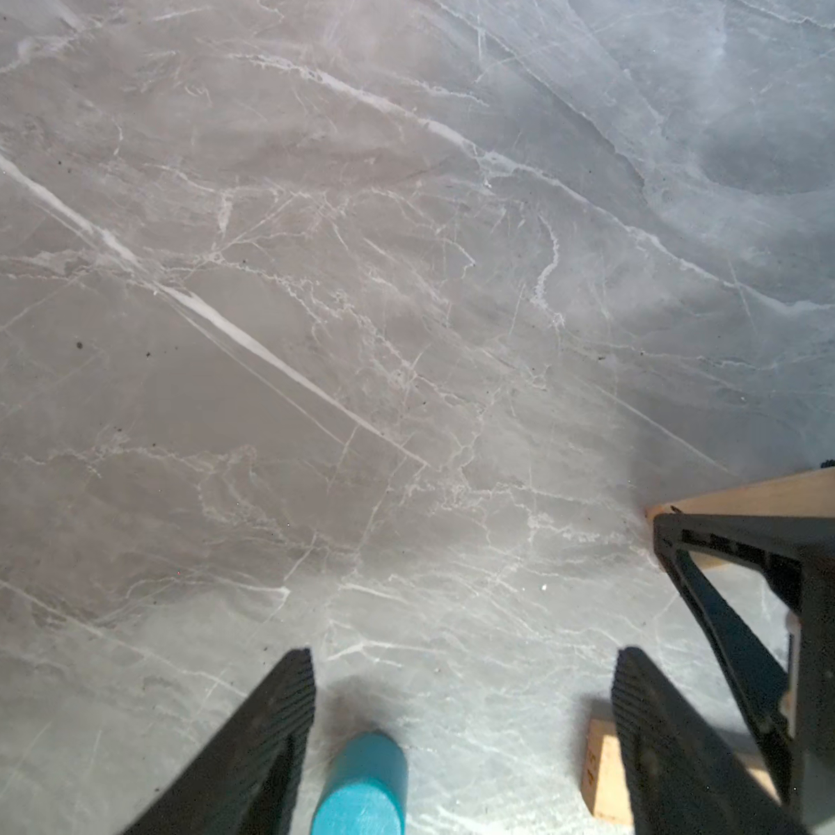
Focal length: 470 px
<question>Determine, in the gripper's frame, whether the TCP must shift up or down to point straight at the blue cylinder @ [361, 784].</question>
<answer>Shift down.</answer>
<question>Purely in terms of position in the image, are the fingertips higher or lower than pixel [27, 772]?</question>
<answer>In the image, the fingertips appear higher than pixel [27, 772].</answer>
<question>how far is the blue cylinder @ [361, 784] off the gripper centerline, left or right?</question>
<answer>Approximately 0.030 meters to the left.</answer>
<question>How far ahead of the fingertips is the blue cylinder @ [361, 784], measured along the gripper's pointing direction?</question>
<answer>Around 0.019 meters forward.</answer>
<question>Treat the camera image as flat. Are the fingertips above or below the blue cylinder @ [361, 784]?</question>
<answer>In the camera image, the fingertips are above the blue cylinder @ [361, 784].</answer>
